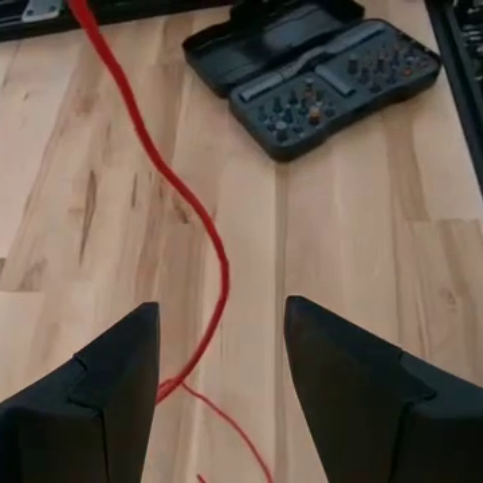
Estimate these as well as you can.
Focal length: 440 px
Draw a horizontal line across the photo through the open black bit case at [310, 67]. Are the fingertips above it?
no
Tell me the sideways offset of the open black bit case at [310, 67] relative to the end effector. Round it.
right: 0.10 m
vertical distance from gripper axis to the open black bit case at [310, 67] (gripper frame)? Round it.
up: 0.07 m
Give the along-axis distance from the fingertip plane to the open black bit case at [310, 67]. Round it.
0.31 m
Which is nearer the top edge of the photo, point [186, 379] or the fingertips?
the fingertips
